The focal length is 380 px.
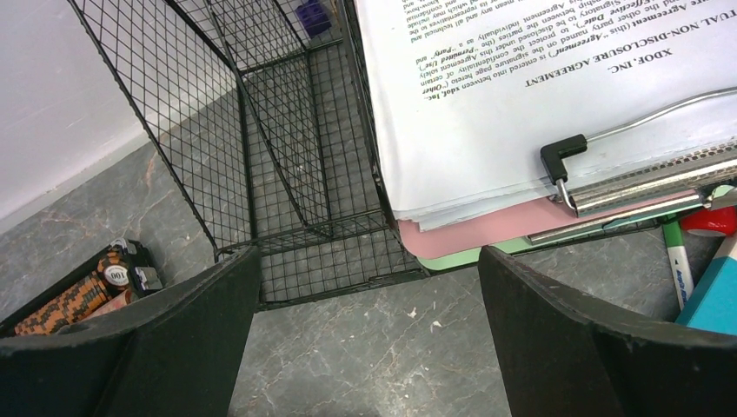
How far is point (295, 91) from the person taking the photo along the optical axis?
0.457 metres

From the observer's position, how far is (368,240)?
1.294 feet

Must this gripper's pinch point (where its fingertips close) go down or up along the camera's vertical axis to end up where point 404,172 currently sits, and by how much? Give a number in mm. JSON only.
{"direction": "up", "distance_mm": 34}

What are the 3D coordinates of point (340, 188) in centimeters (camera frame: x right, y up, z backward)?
(-3.8, 2.3, -41.5)

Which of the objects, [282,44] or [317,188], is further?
[282,44]

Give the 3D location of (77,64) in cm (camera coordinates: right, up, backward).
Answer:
(-31.7, 15.5, -39.7)

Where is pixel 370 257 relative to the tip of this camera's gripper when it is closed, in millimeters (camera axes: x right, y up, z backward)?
(-2, -31, -240)

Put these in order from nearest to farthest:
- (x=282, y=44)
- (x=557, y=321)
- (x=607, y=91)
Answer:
(x=557, y=321), (x=607, y=91), (x=282, y=44)

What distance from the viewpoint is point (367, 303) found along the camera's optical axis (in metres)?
0.380

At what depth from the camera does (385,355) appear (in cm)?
36.4

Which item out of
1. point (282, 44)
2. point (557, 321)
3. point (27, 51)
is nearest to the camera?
point (557, 321)

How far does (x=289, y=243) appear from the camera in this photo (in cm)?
41.1

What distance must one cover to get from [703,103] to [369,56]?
0.440ft

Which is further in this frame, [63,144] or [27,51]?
[63,144]

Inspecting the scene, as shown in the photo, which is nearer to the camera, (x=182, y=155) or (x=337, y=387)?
(x=337, y=387)

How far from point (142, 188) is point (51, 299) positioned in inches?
6.17

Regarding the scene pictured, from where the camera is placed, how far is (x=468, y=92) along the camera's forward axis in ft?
0.533

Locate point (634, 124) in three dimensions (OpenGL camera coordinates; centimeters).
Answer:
(9.2, 3.0, -13.1)

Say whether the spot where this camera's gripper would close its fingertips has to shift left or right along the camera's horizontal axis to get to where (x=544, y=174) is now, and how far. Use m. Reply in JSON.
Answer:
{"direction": "right", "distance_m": 0.065}

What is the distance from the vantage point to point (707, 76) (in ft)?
0.416

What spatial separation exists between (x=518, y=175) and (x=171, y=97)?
47.9cm

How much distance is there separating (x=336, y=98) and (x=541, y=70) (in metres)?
0.321

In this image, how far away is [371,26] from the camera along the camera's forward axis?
191 millimetres

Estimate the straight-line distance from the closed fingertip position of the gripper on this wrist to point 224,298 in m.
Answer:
0.057

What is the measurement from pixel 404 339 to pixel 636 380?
12.54 inches

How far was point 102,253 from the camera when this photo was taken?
42.1cm

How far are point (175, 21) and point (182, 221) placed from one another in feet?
0.736
